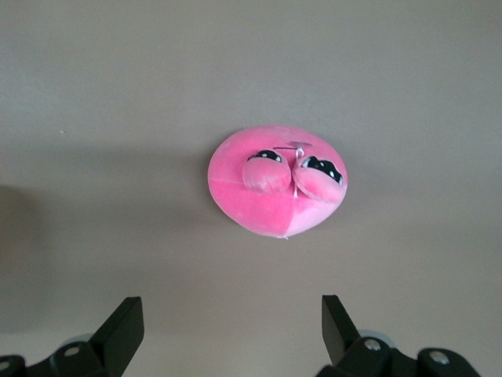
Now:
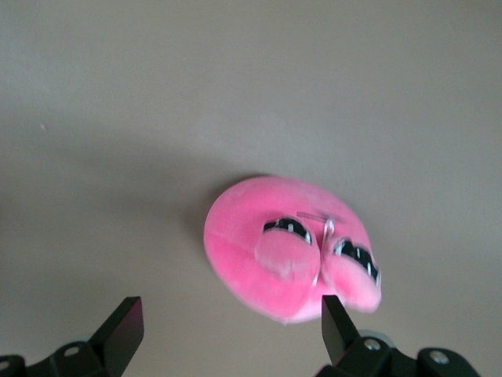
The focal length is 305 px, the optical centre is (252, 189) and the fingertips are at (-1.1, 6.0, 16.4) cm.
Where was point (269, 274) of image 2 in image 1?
[257, 194]
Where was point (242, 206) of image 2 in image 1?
[231, 153]
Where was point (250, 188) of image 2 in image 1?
[235, 139]
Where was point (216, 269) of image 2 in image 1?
[223, 208]
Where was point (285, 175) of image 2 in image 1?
[265, 125]
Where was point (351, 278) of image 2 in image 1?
[316, 181]
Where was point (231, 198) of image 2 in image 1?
[222, 150]
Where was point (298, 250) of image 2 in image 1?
[270, 168]
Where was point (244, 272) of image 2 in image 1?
[242, 203]
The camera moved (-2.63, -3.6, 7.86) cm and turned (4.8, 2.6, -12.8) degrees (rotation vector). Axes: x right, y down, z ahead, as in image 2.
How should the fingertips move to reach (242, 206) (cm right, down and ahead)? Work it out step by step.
Same point in image 1: (231, 153)
Lens distortion: small
With the camera's turn undone = (231, 153) rotated by (-4.8, -2.6, 12.8) degrees = (223, 173)
Disparity in y = 173 - 206 = -33 px
Pixels from centre = 173 - 189 = -16 px
Depth = (focal length · move down - pixels from centre · move ahead) / disparity = (305 · (-3.6) - (-16) · 7.86) / (-33) = (-1098 - (-125.76)) / (-33) = -972.24 / (-33) = 29.5 cm
Right of the camera = (x - centre x) · depth / focal length = (242 - 252) · 29.5 / 305 = -1.0 cm
Down from the camera = (y - centre y) · depth / focal length = (206 - 189) · 29.5 / 305 = 1.6 cm
Offset = (right, down, depth) - fingertips = (-1.0, 1.6, 29.5) - (-1.1, 6.0, 16.4) = (0.1, -4.4, 13.1) cm
Would the fingertips close on that exact spot? no
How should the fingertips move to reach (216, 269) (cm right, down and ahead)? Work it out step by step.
Same point in image 1: (223, 208)
Lens distortion: small
With the camera's turn undone = (223, 208) rotated by (-4.8, -2.6, 12.8) degrees = (202, 225)
Disparity in y = 225 - 269 = -44 px
Pixels from centre = 225 - 189 = 36 px
Depth = (focal length · move down - pixels from centre · move ahead) / disparity = (305 · (-3.6) - 36 · 7.86) / (-44) = (-1098 - 282.96) / (-44) = -1380.96 / (-44) = 31.4 cm
Right of the camera = (x - centre x) · depth / focal length = (216 - 252) · 31.4 / 305 = -3.7 cm
Down from the camera = (y - centre y) · depth / focal length = (269 - 189) · 31.4 / 305 = 8.2 cm
Offset = (right, down, depth) - fingertips = (-3.7, 8.2, 31.4) - (-1.1, 6.0, 16.4) = (-2.6, 2.2, 15.0) cm
Would the fingertips close on that exact spot? no
